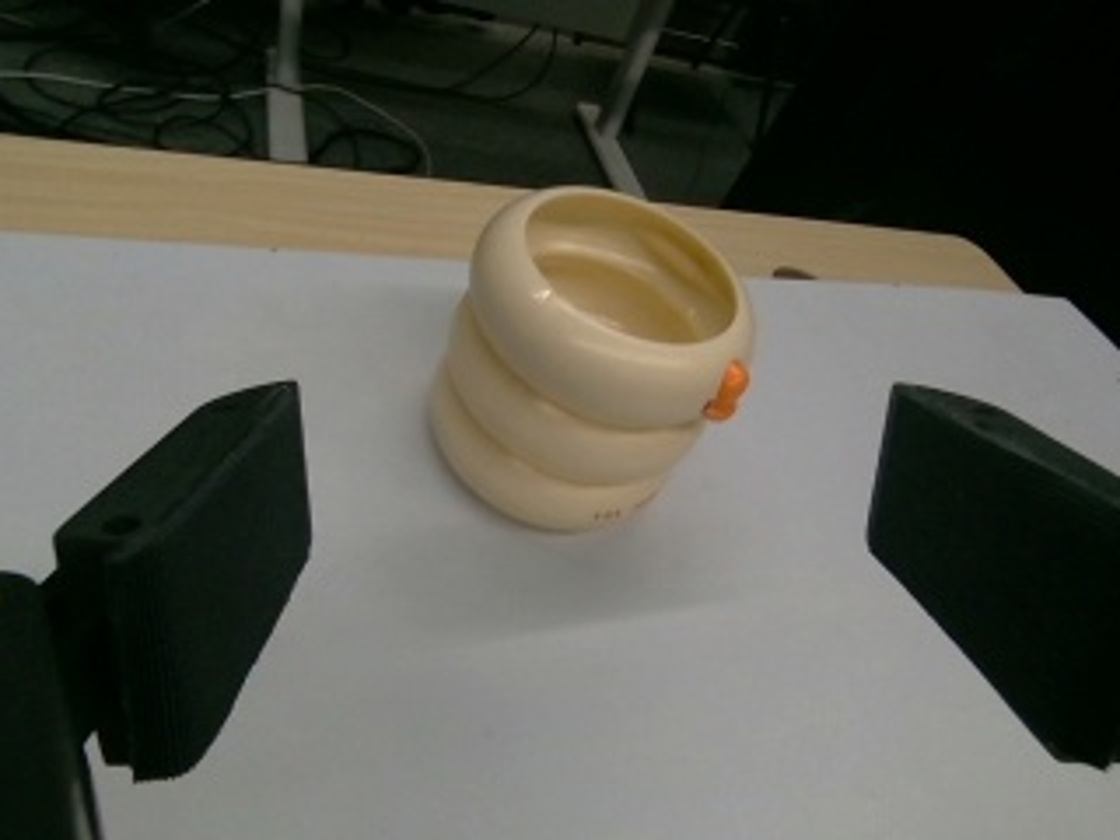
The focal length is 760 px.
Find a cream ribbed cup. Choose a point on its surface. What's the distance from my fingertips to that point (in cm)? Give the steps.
Where the fingertips would meet: pixel (610, 433), depth ≈ 11.2 cm
Cream ribbed cup: pixel (600, 330), depth ≈ 22.9 cm
Ahead = object depth - fingertip depth = 22.9 - 11.2 = 11.7 cm
Right of the fingertips ≈ 0.7 cm
Down from the fingertips ≈ -2.9 cm
Total distance = √(ahead² + right² + down²) = √(11.7² + 0.7² + (-2.9)²) = 12.1 cm
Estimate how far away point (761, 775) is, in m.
0.26
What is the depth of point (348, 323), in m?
0.33
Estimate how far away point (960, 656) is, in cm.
32.3
